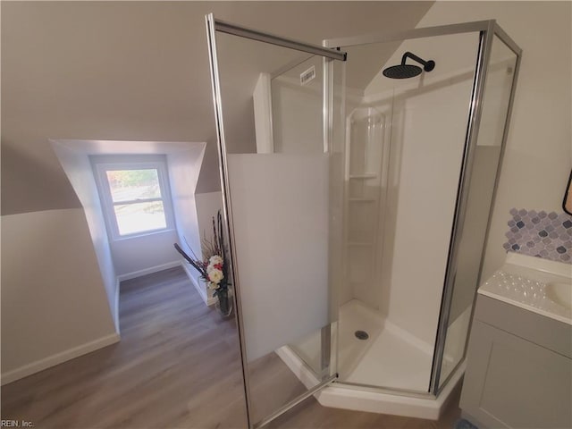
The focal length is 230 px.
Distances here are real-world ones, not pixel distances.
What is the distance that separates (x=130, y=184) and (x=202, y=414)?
281cm

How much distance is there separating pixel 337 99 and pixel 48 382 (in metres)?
2.77

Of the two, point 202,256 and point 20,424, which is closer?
point 20,424

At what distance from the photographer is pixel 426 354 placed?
1765mm

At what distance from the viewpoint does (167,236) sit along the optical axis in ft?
11.1

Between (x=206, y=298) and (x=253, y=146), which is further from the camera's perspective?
(x=206, y=298)

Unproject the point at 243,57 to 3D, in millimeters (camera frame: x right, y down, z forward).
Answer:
(-245, -904, 1317)

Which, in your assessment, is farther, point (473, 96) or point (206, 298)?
point (206, 298)

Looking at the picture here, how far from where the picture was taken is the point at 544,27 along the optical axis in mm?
1121

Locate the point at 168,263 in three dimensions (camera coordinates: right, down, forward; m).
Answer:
(-1.75, 0.73, 3.41)

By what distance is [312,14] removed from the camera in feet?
3.98

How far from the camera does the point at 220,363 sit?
1792 mm

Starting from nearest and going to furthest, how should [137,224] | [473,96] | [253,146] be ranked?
[473,96], [253,146], [137,224]

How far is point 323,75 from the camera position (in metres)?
1.13

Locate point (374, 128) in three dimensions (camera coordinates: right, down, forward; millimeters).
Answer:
(726, -705, 1866)

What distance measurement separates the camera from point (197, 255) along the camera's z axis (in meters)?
2.63

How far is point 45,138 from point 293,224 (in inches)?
58.8

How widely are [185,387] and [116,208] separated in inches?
96.8

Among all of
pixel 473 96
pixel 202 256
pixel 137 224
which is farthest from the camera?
pixel 137 224

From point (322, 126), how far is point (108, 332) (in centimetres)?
246

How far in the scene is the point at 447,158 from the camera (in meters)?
1.54

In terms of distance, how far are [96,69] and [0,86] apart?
0.39 metres

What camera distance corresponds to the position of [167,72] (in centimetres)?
125
